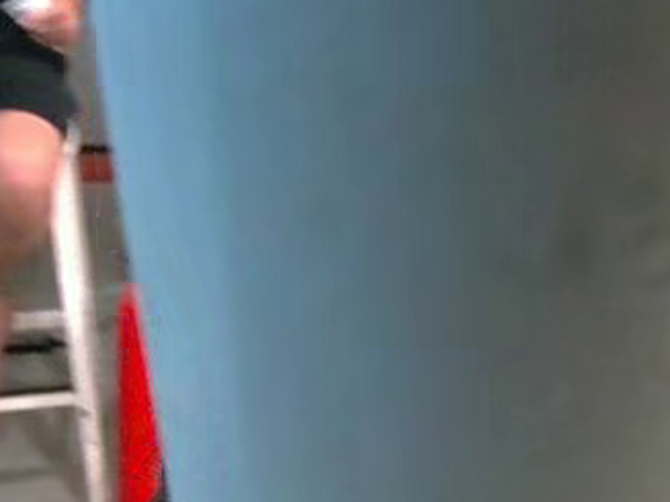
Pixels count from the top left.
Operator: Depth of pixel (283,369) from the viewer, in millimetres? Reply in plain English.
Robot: Along the camera's viewing axis, pixel (283,369) is 49 millimetres out.
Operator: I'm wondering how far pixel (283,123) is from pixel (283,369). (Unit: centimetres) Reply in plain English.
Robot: Going straight from pixel (283,369) to pixel (283,123) covers 1.5 centimetres.
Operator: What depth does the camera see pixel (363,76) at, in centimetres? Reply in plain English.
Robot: The camera is separated from pixel (363,76) by 4.2 centimetres.
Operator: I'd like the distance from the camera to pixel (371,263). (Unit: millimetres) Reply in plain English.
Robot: Looking through the camera, pixel (371,263) is about 45 millimetres away.
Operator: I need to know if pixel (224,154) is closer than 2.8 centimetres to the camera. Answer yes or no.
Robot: no
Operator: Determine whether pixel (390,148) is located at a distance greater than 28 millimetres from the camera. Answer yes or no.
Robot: yes
